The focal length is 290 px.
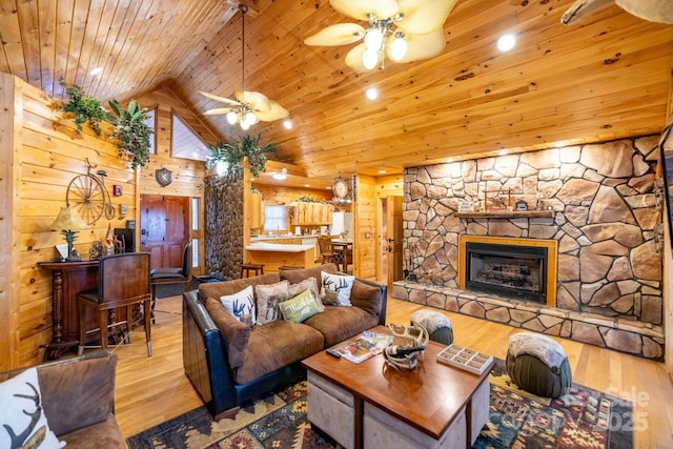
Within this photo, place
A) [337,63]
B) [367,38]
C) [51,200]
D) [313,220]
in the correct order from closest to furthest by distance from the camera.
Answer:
[367,38] < [51,200] < [337,63] < [313,220]

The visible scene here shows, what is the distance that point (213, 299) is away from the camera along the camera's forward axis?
2748mm

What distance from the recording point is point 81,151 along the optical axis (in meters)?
3.47

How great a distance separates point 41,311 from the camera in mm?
3016

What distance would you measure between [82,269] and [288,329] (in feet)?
8.24

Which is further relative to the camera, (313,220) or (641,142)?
(313,220)

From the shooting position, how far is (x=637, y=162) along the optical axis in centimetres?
358

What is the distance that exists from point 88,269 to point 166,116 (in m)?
4.92

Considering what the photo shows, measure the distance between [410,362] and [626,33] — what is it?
311cm

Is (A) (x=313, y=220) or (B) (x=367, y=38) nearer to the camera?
(B) (x=367, y=38)

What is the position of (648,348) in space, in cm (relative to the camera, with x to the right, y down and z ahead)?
(339, 135, 321)

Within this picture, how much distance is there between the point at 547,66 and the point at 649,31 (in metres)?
0.68

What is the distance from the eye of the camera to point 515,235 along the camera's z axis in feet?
14.9

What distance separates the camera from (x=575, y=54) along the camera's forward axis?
266 cm

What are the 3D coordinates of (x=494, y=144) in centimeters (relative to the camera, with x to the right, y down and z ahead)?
(227, -115, 423)

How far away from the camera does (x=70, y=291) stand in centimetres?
322

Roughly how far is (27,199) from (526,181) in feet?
19.9

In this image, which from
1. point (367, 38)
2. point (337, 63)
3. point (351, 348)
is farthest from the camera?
point (337, 63)

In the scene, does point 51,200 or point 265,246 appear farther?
point 265,246

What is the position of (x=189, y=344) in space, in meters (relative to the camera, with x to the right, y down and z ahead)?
(-1.32, 1.08, 2.66)

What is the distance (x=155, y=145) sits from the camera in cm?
686

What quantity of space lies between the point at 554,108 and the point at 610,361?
282 centimetres

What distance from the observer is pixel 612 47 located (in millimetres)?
2523
